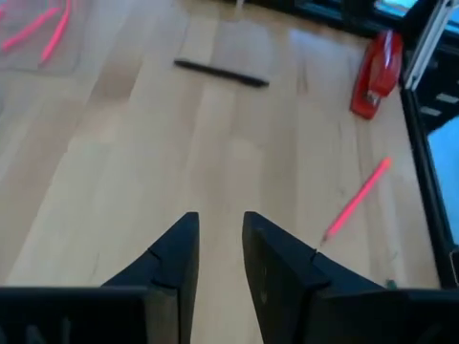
Q: relative position of the pink stick @ <21, 36> wrt fingertips in gripper coords
(Unit: cm)
A: 24.6 cm to the left, 9.0 cm up and 36.2 cm forward to reach the pink stick @ <21, 36>.
Q: Is the gap between the fingertips and the pink pencil @ <384, 165> smaller than 28 cm? Return a boolean.
A: false
